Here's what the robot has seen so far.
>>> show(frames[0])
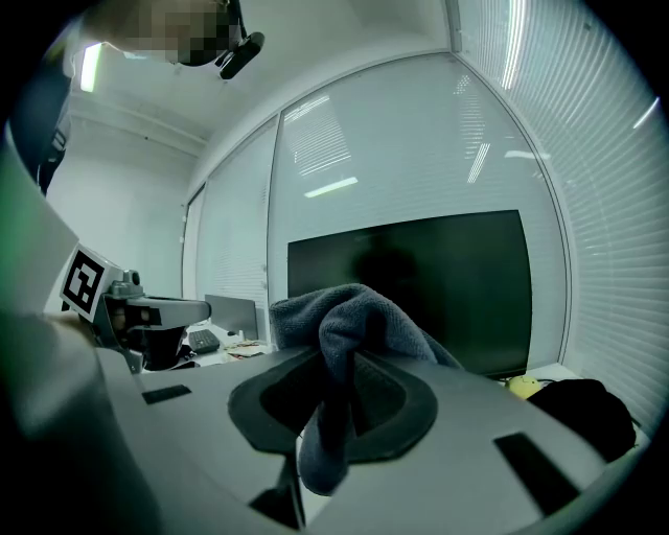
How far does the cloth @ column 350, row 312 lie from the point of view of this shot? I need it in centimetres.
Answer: 8.7 cm
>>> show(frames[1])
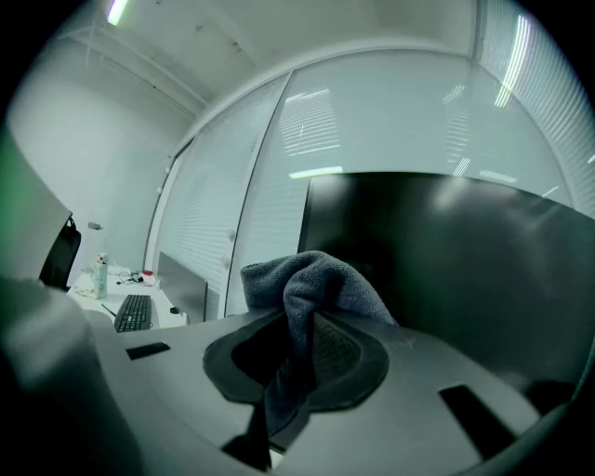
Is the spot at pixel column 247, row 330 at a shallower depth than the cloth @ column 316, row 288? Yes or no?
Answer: yes
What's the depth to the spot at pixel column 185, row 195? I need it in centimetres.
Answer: 85.2 cm
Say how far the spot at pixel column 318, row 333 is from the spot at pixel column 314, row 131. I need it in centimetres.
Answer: 55.5 cm
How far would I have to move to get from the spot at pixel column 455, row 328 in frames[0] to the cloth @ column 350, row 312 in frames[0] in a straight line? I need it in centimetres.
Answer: 31.2 cm
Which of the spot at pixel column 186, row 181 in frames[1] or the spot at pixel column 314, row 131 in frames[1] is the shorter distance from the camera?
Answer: the spot at pixel column 314, row 131 in frames[1]
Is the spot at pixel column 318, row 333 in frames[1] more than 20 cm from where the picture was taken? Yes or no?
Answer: no
